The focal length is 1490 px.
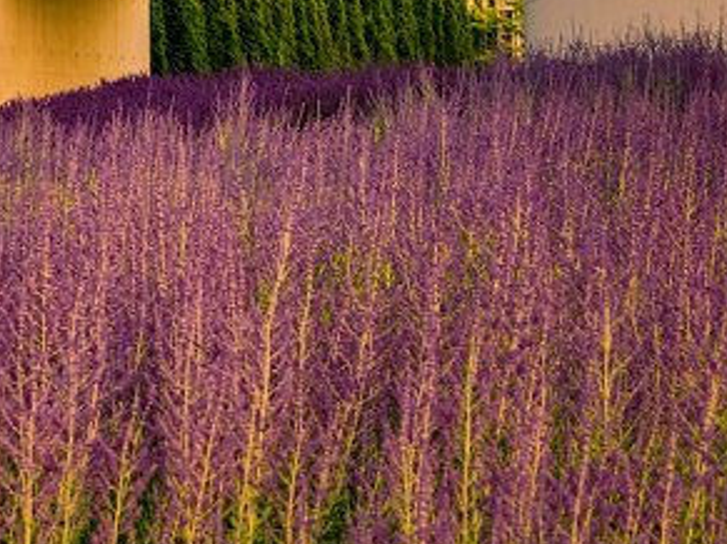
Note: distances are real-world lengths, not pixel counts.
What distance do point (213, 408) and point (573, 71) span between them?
1049 centimetres

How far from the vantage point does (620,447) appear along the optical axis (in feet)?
10.8

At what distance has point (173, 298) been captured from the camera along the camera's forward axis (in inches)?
161

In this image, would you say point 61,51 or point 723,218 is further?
point 61,51

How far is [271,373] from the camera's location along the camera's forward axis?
354cm

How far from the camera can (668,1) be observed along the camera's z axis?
2042 cm

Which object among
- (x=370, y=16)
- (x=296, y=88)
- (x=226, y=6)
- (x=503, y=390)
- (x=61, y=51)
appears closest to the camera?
(x=503, y=390)

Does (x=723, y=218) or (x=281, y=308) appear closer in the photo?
(x=281, y=308)

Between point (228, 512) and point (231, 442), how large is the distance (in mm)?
224

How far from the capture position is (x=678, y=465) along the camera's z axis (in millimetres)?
3081

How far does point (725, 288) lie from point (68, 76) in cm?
2376

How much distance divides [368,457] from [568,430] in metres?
0.46

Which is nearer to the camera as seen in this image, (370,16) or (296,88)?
(296,88)

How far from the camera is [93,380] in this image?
3.00 metres

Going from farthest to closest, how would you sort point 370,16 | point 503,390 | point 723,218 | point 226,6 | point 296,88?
point 370,16
point 226,6
point 296,88
point 723,218
point 503,390

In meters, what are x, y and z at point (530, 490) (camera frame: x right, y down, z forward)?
(0.29, 0.38, 2.69)

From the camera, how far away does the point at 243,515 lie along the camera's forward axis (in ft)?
9.41

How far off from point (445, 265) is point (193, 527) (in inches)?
79.0

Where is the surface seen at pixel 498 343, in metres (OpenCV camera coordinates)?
(0.31, 0.16, 3.61)

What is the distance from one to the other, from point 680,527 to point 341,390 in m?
0.94

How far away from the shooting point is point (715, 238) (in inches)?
197

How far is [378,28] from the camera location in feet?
156

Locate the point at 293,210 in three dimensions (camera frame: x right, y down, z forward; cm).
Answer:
(-22, -19, 459)
